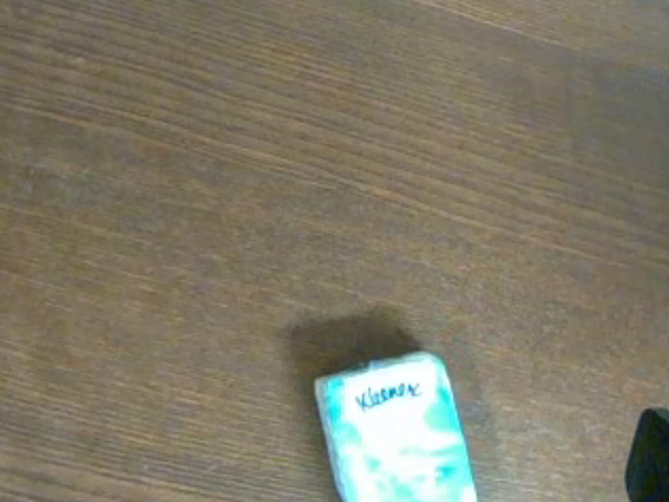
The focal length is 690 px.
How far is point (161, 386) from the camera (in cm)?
29.6
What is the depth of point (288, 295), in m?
0.311
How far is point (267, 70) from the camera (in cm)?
33.2
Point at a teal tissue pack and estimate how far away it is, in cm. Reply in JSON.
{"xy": [386, 401], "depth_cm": 28.0}
